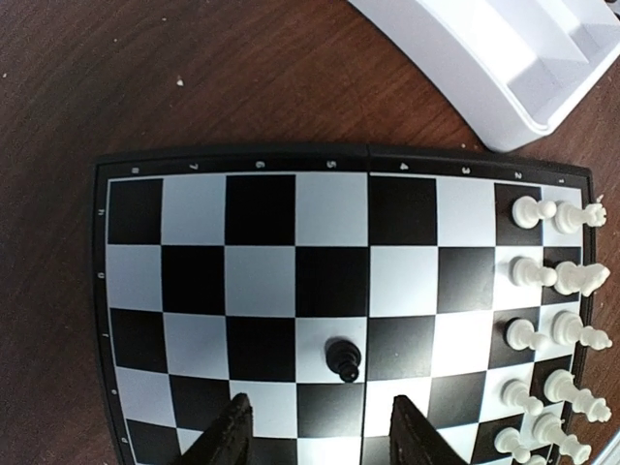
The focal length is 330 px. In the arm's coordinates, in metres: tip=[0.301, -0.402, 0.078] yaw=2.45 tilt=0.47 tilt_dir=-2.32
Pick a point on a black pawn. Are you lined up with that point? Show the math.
Black pawn: at (343, 356)
Where the gripper would land: (318, 363)
Error right in the picture: about 0.010 m
Error up in the picture: about 0.007 m
Picture right, in the arm's axes = (cos(yaw), sin(yaw)) = (cos(2.45), sin(2.45)) = (-0.770, 0.638)
Picture up, in the arm's axes = (-sin(yaw), cos(yaw)) = (-0.638, -0.770)
Move = error right * picture right + error up * picture up = 0.010 * (-0.770, 0.638) + 0.007 * (-0.638, -0.770) = (-0.012, 0.001) m
New position = tip + move = (0.301, -0.402) + (-0.012, 0.001) = (0.289, -0.401) m
Length of the move = sqrt((-0.012)^2 + 0.001^2) = 0.012 m
Lined up (within 0.02 m)? 0.012 < 0.02, so yes
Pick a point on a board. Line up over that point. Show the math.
Board: at (239, 257)
Where the gripper would land: (318, 363)
Error right in the picture: about -0.035 m
Error up in the picture: about 0.048 m
Picture right, in the arm's axes = (cos(yaw), sin(yaw)) = (cos(2.45), sin(2.45)) = (-0.770, 0.638)
Picture up, in the arm's axes = (-sin(yaw), cos(yaw)) = (-0.638, -0.770)
Move = error right * picture right + error up * picture up = -0.035 * (-0.770, 0.638) + 0.048 * (-0.638, -0.770) = (-0.004, -0.059) m
New position = tip + move = (0.301, -0.402) + (-0.004, -0.059) = (0.297, -0.461) m
Length of the move = sqrt((-0.004)^2 + (-0.059)^2) = 0.059 m
Lined up before moving (within 0.02 m)? 0.059 >= 0.02, so no
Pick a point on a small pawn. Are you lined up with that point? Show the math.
Small pawn: at (528, 212)
Where the gripper would land: (318, 363)
Error right in the picture: about 0.102 m
Error up in the picture: about 0.069 m
Picture right, in the arm's axes = (cos(yaw), sin(yaw)) = (cos(2.45), sin(2.45)) = (-0.770, 0.638)
Picture up, in the arm's axes = (-sin(yaw), cos(yaw)) = (-0.638, -0.770)
Move = error right * picture right + error up * picture up = 0.102 * (-0.770, 0.638) + 0.069 * (-0.638, -0.770) = (-0.123, 0.012) m
New position = tip + move = (0.301, -0.402) + (-0.123, 0.012) = (0.178, -0.390) m
Length of the move = sqrt((-0.123)^2 + 0.012^2) = 0.124 m
Lined up (within 0.02 m)? 0.124 >= 0.02, so no
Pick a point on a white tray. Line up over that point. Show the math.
White tray: at (515, 63)
Where the gripper would land: (318, 363)
Error right in the picture: about 0.124 m
Error up in the picture: about 0.167 m
Picture right, in the arm's axes = (cos(yaw), sin(yaw)) = (cos(2.45), sin(2.45)) = (-0.770, 0.638)
Picture up, in the arm's axes = (-sin(yaw), cos(yaw)) = (-0.638, -0.770)
Move = error right * picture right + error up * picture up = 0.124 * (-0.770, 0.638) + 0.167 * (-0.638, -0.770) = (-0.202, -0.049) m
New position = tip + move = (0.301, -0.402) + (-0.202, -0.049) = (0.099, -0.451) m
Length of the move = sqrt((-0.202)^2 + (-0.049)^2) = 0.208 m
Lined up before moving (within 0.02 m)? 0.208 >= 0.02, so no
